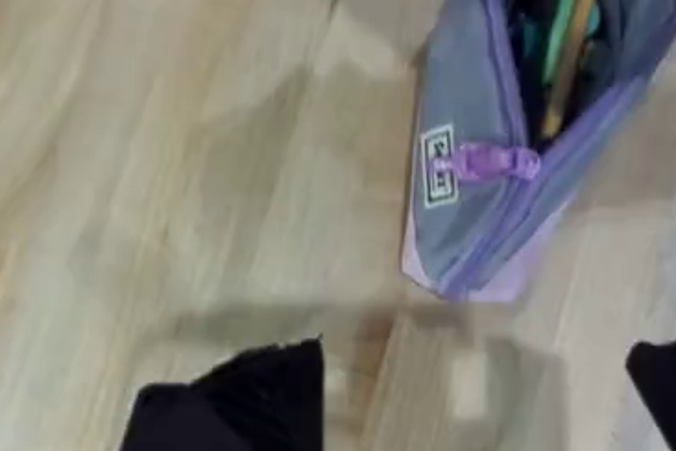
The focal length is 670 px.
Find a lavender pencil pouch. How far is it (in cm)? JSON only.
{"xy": [497, 182], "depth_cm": 31.6}
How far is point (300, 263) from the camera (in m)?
0.400
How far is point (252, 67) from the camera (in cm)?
41.0
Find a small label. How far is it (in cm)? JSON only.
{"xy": [438, 137], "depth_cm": 34.8}
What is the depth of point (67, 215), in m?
0.407
